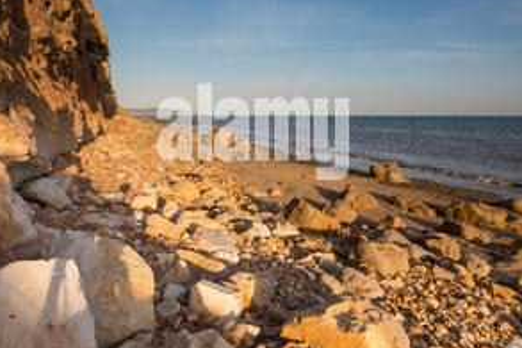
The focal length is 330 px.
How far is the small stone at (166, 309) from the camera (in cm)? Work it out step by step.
Endpoints: (155, 308), (181, 308)
Actual size ≈ 22.2 cm
Size in the image = 181 − 155 = 26 px
Depth = focal length × actual size ÷ size in the image = 330 × 22.2 ÷ 26 = 281.8 cm
